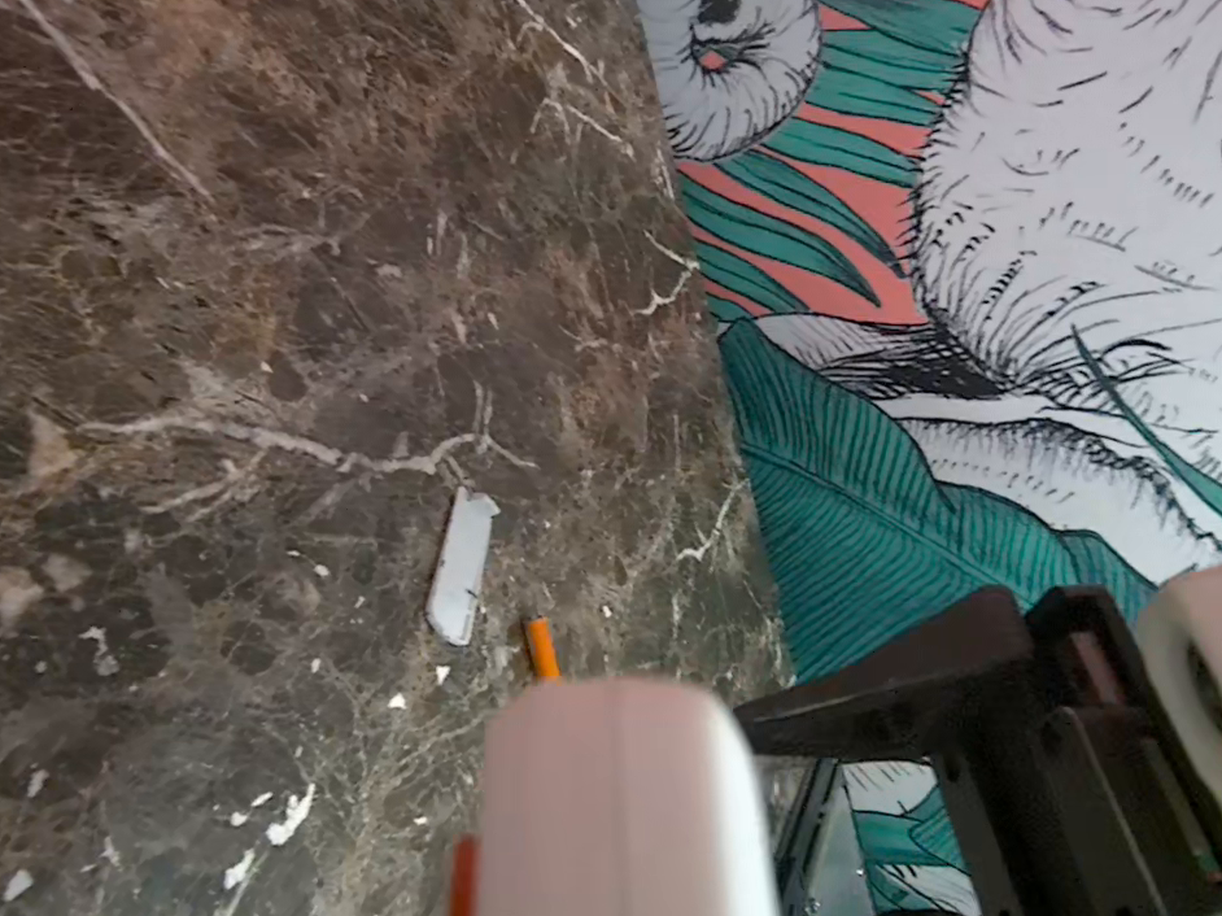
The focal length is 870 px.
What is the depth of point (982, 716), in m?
0.236
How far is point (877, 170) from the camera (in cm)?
73.8
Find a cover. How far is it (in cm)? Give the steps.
Location: (461, 583)
Endpoints: (445, 641), (476, 492)
Apparent size = sqrt((476 - 445)^2 + (641 - 492)^2) = 152 px
Real size: about 6.2 cm
Depth = focal length * real size / apparent size = 870 * 6.2 / 152 = 35.5 cm
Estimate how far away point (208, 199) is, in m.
0.278
